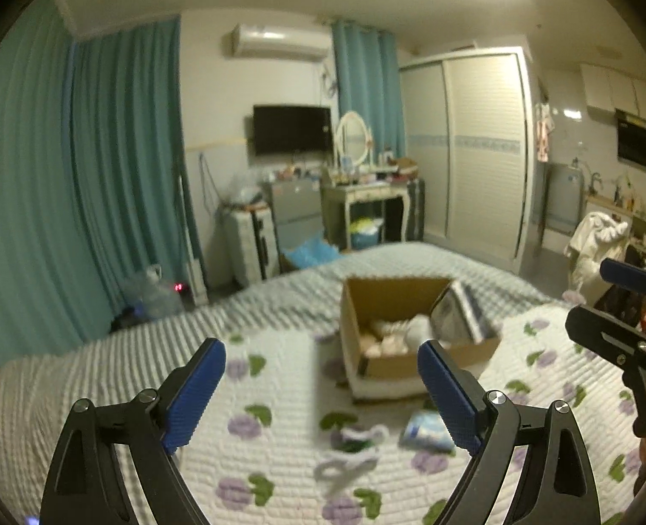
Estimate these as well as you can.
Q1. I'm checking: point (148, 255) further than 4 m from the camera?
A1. nope

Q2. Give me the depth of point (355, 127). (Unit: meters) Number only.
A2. 2.28

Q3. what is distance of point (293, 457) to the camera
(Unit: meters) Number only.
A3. 0.26

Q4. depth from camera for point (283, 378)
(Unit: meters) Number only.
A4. 0.37

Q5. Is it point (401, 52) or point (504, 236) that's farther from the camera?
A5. point (401, 52)

